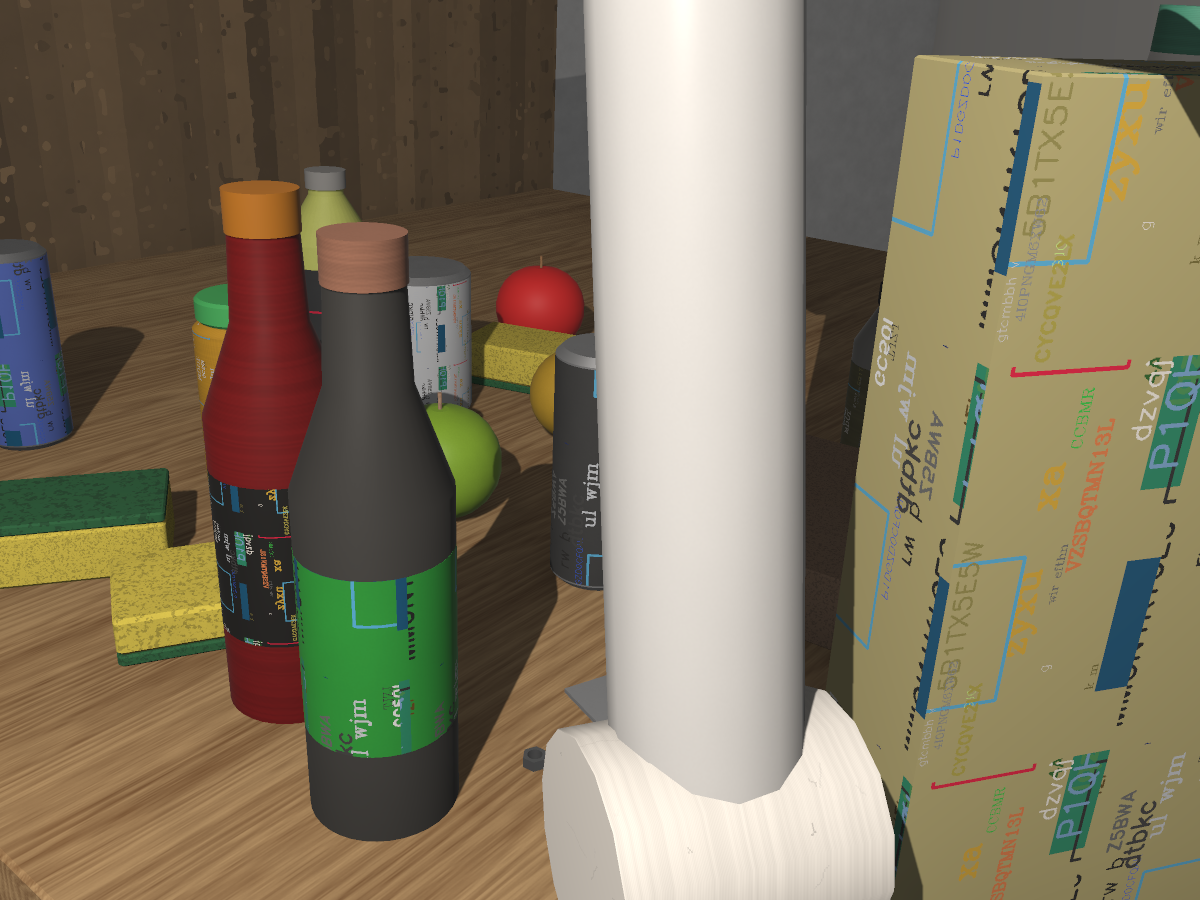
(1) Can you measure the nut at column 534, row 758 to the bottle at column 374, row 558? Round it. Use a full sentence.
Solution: The distance of the nut at column 534, row 758 from the bottle at column 374, row 558 is about 6 in.
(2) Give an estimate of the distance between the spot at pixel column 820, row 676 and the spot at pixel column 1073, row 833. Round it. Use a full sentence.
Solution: Measured point to point, the spot at pixel column 820, row 676 and the spot at pixel column 1073, row 833 are 7 in apart.
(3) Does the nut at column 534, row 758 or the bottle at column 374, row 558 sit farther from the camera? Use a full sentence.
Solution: Between the nut at column 534, row 758 and the bottle at column 374, row 558, the one lying at greater depth is the nut.
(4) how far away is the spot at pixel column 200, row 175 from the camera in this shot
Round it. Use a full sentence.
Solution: From where the picture was taken, the spot at pixel column 200, row 175 is about 51 in away.
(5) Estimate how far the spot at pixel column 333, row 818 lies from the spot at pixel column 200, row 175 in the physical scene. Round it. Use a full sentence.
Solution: The spot at pixel column 333, row 818 lies at a distance from the spot at pixel column 200, row 175 of about 40 in.
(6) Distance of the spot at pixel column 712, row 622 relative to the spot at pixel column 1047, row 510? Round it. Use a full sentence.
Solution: The straight-line distance between the spot at pixel column 1047, row 510 and the spot at pixel column 712, row 622 is 5 in.
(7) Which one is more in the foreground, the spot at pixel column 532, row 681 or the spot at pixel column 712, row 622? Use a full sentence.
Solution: In the depth comparison of the spot at pixel column 532, row 681 and the spot at pixel column 712, row 622, the closer one is the spot at pixel column 712, row 622.
